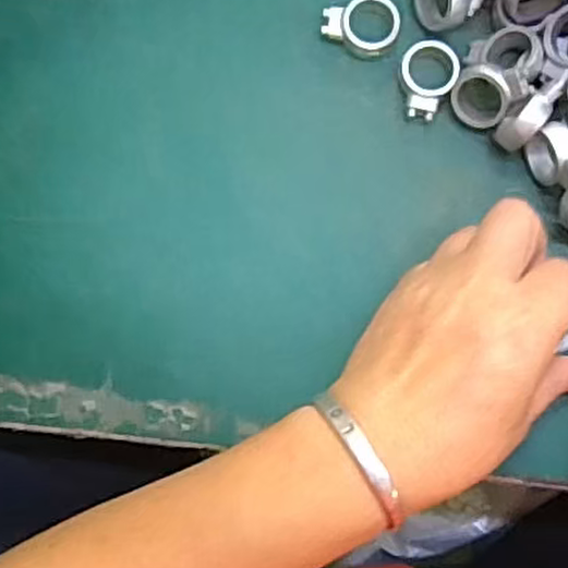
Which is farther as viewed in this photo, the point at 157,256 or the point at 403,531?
the point at 403,531

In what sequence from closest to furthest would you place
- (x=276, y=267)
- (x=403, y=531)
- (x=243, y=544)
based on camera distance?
(x=243, y=544) → (x=276, y=267) → (x=403, y=531)

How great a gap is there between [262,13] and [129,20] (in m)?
0.060

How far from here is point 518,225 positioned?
278 millimetres

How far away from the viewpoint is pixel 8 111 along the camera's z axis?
1.148 feet

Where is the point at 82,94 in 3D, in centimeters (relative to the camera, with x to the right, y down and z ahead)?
(-8.9, -8.4, 35.0)

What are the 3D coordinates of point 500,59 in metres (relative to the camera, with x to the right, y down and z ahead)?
(0.098, -0.101, 0.343)

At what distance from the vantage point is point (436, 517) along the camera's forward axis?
1.750 feet

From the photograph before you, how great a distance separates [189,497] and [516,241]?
0.151m

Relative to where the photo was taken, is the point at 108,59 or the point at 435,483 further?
the point at 108,59

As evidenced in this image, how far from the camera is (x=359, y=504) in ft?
0.815

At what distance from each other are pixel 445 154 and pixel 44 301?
0.618 ft

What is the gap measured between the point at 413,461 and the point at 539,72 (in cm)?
18.3

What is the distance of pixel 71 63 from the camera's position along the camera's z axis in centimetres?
35.3

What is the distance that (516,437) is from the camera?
0.874ft

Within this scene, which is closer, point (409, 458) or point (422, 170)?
point (409, 458)

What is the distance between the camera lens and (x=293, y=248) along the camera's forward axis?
1.084 ft

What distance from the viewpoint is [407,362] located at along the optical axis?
0.262 m

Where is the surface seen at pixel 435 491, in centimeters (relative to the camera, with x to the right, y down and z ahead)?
(5.3, 7.2, 25.2)

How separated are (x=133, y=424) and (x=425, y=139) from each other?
18.0 cm

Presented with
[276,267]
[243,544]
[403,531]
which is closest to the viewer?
[243,544]

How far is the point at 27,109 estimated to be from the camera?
0.350 meters

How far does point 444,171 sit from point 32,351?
197mm
